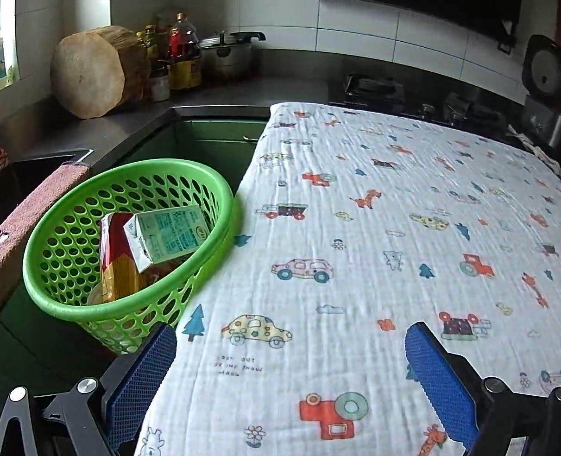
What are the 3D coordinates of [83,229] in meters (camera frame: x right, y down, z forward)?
(-0.291, -0.003, 0.350)

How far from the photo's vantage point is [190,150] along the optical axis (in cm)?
81.2

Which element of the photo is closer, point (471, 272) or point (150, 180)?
point (471, 272)

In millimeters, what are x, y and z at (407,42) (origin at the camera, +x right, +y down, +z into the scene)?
(519, -788, 925)

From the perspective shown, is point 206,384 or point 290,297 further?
point 290,297

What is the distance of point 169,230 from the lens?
0.33 m

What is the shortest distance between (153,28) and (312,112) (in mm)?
705

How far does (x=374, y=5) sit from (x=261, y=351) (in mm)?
1256

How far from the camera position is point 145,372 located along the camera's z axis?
0.258 ft

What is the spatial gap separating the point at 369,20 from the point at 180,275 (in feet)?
3.95

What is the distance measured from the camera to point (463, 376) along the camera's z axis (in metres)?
0.07

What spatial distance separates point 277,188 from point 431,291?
0.21 m

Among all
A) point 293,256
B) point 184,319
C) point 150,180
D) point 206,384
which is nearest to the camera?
point 206,384

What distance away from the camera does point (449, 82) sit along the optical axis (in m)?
0.98

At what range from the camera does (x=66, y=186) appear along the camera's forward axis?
394 mm

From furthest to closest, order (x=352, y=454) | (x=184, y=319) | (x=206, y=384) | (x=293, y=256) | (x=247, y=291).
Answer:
(x=293, y=256) > (x=247, y=291) > (x=184, y=319) > (x=206, y=384) > (x=352, y=454)

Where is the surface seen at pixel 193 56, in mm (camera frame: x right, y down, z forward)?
(-297, -581, 808)

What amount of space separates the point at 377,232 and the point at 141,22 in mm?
1120

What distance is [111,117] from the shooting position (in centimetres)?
70.0

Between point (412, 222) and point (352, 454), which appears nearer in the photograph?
point (352, 454)

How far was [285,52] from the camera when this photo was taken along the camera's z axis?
103.6 cm

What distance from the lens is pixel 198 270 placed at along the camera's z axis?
247mm

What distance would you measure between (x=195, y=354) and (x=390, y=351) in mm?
143
